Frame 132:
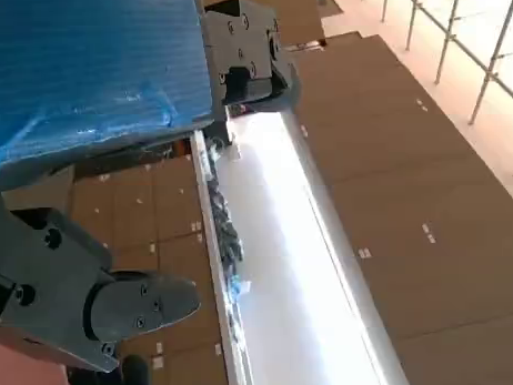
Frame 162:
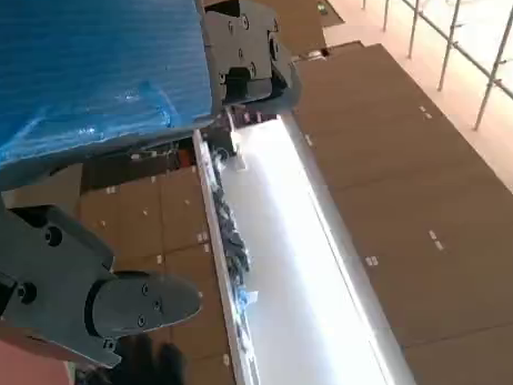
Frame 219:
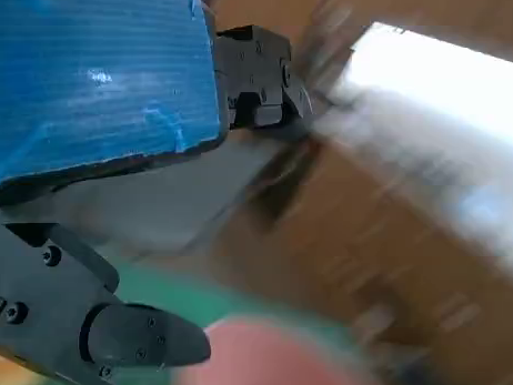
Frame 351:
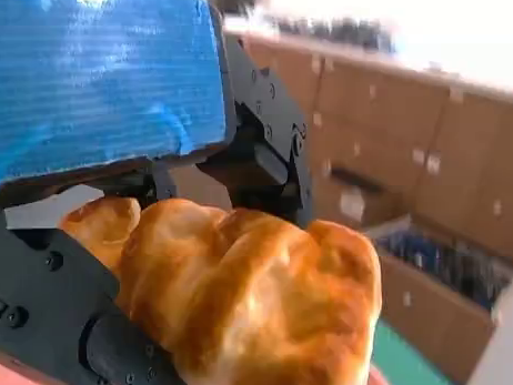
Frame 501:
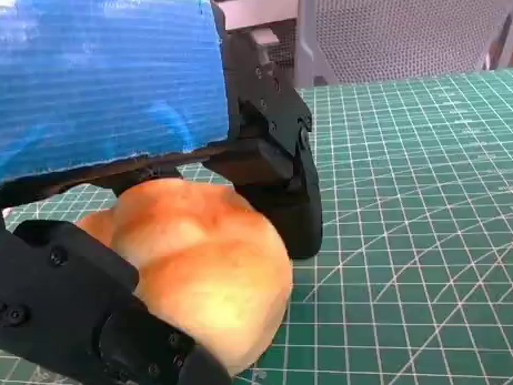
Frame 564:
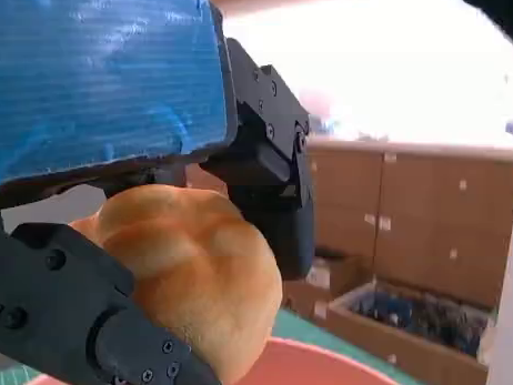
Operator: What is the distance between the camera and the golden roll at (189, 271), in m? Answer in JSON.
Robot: {"value_m": 0.12}
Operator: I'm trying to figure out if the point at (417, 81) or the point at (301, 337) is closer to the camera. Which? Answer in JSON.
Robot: {"value": "point at (301, 337)"}
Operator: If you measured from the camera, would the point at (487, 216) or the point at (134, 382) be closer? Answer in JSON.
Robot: {"value": "point at (134, 382)"}
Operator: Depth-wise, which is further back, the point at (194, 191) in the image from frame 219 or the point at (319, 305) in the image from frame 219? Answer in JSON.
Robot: {"value": "point at (319, 305) in the image from frame 219"}
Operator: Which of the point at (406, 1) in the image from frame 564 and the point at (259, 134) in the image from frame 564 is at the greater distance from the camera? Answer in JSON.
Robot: {"value": "point at (406, 1) in the image from frame 564"}
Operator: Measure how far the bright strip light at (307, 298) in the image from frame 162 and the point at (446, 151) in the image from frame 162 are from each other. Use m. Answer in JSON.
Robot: {"value_m": 1.21}
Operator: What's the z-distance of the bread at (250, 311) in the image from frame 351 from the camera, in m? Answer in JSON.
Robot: {"value_m": 0.11}
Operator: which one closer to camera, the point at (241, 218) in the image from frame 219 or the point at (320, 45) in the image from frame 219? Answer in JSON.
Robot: {"value": "point at (241, 218) in the image from frame 219"}
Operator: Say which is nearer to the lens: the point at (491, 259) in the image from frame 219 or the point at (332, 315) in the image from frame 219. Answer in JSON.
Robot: {"value": "point at (491, 259) in the image from frame 219"}
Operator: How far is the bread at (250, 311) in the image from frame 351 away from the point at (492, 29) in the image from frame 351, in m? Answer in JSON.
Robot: {"value_m": 1.95}
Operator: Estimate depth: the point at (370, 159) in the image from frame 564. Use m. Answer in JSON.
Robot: {"value_m": 1.86}
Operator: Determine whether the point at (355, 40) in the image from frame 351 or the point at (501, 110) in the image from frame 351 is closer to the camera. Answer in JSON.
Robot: {"value": "point at (501, 110) in the image from frame 351"}
